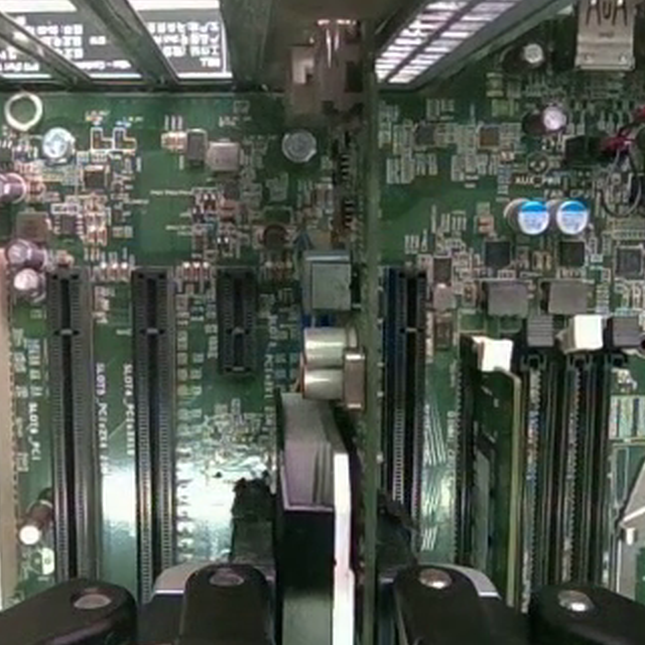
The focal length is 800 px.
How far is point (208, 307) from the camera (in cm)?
19.8
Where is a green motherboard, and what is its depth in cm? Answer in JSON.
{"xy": [641, 242], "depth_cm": 19.8}
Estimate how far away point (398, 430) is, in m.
0.194
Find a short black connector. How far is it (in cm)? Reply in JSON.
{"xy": [236, 325], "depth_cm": 19.2}
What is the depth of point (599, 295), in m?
0.199
